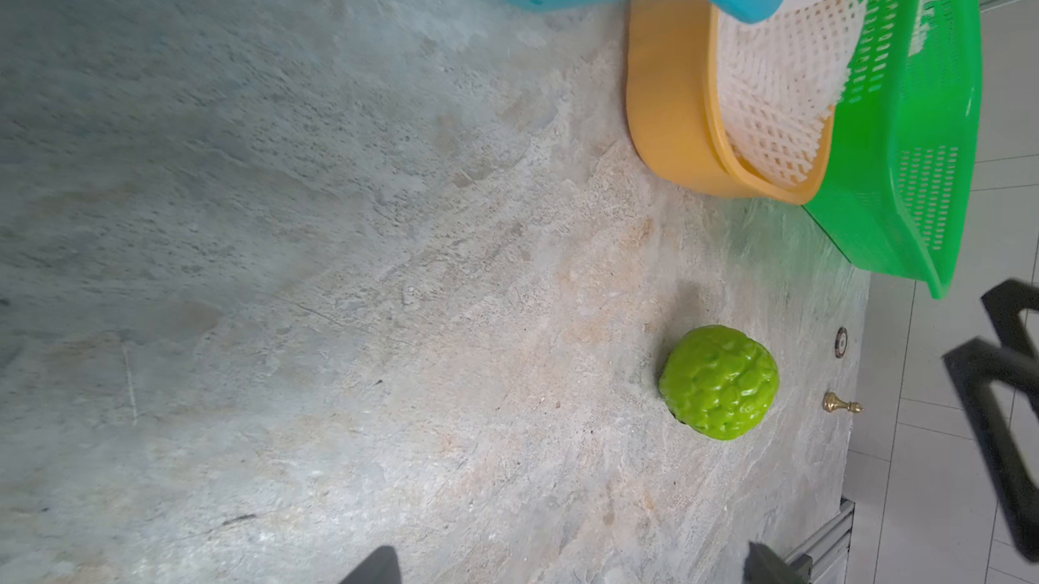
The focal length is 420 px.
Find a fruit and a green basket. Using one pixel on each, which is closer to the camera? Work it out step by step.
Fruit: pixel (719, 382), depth ~ 25.5 cm
Green basket: pixel (892, 198), depth ~ 30.7 cm
Depths: 25.5 < 30.7
Answer: fruit
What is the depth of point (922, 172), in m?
0.545
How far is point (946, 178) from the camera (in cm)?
52.8
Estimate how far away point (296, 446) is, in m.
0.152
